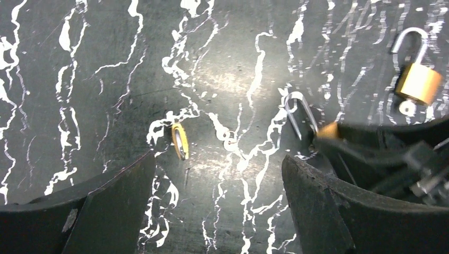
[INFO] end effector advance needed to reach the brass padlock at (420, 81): 14.3 centimetres.
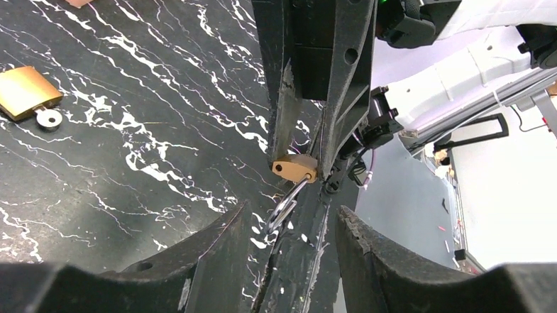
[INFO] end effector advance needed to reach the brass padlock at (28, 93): 15.7 centimetres.
